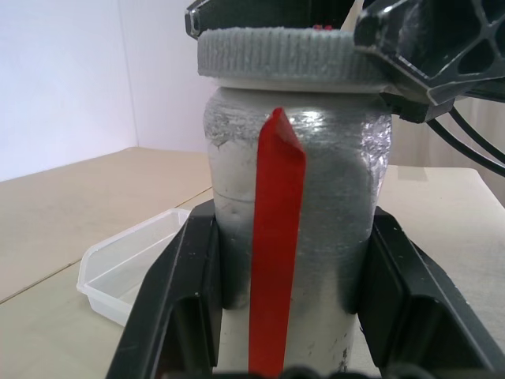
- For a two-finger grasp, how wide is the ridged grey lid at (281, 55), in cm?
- approximately 1.0 cm
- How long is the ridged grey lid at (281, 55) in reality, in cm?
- approximately 3.5 cm
